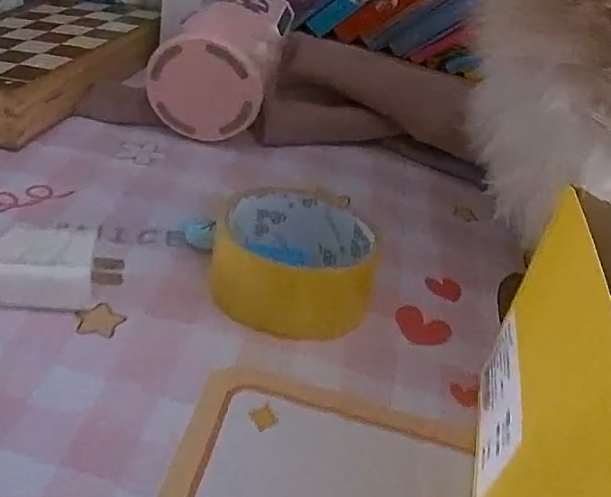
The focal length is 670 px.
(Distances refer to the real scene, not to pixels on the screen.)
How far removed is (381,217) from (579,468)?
294 mm

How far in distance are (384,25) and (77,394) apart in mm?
516

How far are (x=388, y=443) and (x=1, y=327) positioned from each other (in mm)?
195

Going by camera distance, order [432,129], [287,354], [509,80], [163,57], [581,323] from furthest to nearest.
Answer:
[432,129], [163,57], [509,80], [287,354], [581,323]

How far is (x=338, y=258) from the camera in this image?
0.36 m

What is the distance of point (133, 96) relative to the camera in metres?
0.53

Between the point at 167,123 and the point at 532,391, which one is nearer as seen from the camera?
the point at 532,391

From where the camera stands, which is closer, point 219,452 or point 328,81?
point 219,452

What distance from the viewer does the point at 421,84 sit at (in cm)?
56.1

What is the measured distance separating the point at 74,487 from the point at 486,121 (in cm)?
30.9

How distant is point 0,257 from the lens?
0.31 m

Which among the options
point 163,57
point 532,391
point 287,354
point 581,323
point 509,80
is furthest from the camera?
point 163,57

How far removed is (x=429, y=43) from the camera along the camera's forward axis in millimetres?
662

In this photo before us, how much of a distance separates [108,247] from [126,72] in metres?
0.27

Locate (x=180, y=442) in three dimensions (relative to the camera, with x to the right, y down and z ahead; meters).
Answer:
(-0.052, 0.081, 0.271)

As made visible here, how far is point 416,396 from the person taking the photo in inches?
12.96

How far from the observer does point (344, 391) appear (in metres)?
0.32

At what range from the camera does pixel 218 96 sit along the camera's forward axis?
480 millimetres

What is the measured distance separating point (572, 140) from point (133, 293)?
24.8 cm

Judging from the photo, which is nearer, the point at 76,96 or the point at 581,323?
the point at 581,323

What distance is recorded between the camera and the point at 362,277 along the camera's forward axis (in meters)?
0.34

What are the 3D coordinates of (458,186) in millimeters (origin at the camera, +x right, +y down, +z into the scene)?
(127, -54, 546)

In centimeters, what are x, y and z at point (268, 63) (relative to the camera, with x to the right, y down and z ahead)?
(-2.2, -13.8, 49.3)
